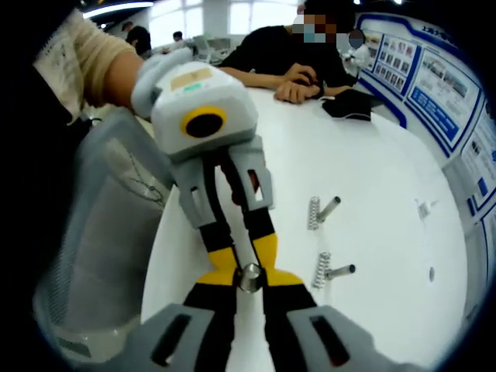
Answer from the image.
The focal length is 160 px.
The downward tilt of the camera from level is 55°.
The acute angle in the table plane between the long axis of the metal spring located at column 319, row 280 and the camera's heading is 18°.
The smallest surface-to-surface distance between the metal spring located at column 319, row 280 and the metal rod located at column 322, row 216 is 48 millimetres.
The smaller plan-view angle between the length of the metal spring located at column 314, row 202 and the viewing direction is 11°.
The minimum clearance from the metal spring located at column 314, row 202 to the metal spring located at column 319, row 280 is 36 millimetres.
